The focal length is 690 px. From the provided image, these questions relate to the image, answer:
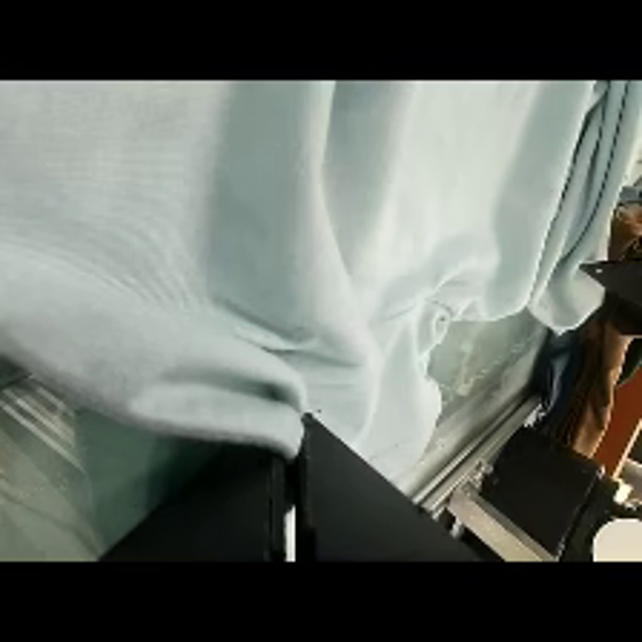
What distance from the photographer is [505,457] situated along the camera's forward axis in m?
0.558

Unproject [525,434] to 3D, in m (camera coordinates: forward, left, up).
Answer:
(0.574, -0.189, -0.085)

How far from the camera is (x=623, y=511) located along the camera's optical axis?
50.5 cm

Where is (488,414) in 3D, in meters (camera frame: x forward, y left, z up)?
(0.525, -0.144, -0.063)

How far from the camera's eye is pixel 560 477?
534mm

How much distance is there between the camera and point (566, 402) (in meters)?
0.659

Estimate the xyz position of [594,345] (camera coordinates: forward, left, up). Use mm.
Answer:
(621, -267, -12)

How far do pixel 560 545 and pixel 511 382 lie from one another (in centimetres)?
12.5

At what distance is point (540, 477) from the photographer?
53.7 centimetres

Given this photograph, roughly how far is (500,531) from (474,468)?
0.062m

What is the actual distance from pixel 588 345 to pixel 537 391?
0.063m

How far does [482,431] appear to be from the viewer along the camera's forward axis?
0.534 metres

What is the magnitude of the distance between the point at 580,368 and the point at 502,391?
160mm

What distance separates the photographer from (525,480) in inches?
21.18

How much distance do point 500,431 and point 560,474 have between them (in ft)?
0.181

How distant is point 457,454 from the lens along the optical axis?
0.498m

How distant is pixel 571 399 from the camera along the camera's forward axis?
0.656m
